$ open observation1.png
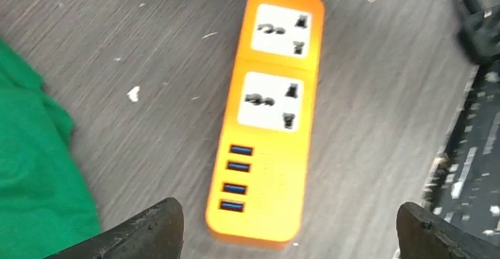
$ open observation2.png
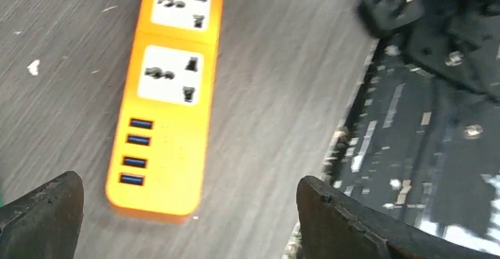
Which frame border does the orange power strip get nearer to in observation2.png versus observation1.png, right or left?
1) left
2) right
1
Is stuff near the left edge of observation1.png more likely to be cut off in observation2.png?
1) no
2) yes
2
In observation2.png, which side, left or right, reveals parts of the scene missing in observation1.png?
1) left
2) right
2
